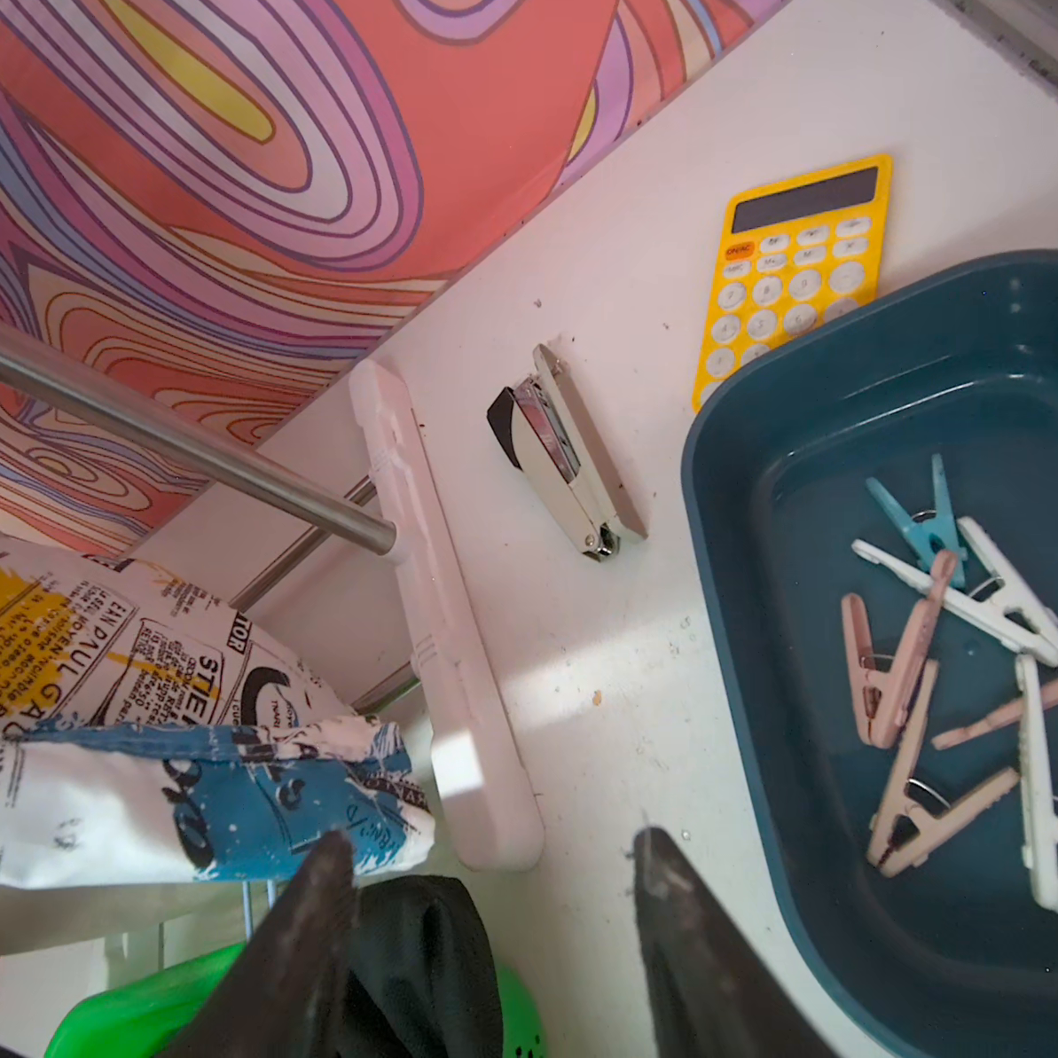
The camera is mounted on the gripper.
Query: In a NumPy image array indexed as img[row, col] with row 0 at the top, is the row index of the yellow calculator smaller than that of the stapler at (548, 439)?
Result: Yes
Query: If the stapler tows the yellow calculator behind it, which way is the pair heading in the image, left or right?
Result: Left
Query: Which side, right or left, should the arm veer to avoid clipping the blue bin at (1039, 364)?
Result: Left
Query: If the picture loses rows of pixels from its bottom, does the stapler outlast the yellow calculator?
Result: No
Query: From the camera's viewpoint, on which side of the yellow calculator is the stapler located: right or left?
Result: Left
